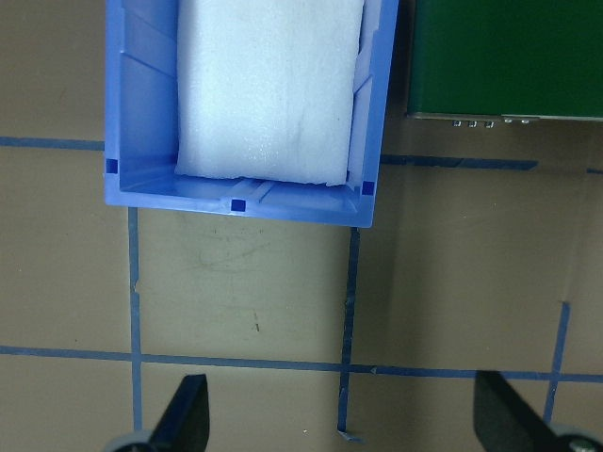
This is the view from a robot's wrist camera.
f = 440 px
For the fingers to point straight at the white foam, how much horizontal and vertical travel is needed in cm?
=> Left by 4.9 centimeters, up by 17.8 centimeters.
